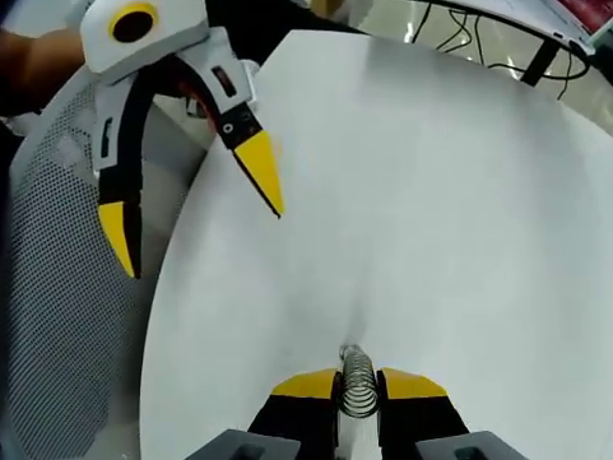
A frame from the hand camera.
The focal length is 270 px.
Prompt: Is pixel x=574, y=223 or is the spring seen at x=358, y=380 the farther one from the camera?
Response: pixel x=574, y=223

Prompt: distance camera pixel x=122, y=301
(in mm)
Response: 223mm

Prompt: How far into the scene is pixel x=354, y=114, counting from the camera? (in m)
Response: 0.273m

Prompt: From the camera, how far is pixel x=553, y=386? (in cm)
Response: 14.2cm

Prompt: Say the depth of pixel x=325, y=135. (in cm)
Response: 26.4cm

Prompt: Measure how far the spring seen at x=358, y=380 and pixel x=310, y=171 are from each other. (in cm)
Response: 19.0cm

